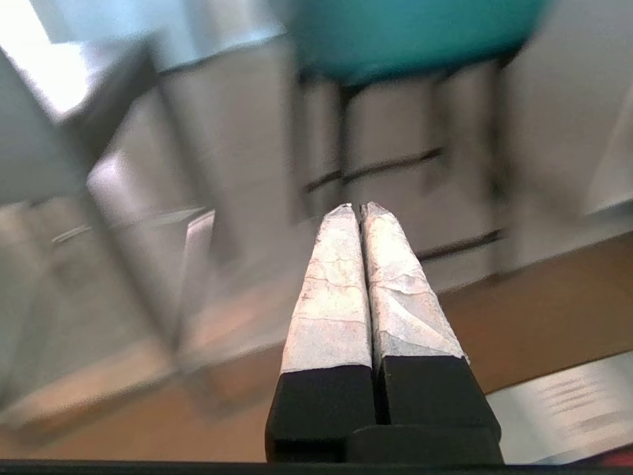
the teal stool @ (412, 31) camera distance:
0.549 meters
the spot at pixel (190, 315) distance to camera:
1.030 meters
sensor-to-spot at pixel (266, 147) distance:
1.578 meters
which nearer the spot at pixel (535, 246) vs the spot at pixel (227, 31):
The spot at pixel (535, 246)
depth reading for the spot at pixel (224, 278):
1.105 meters
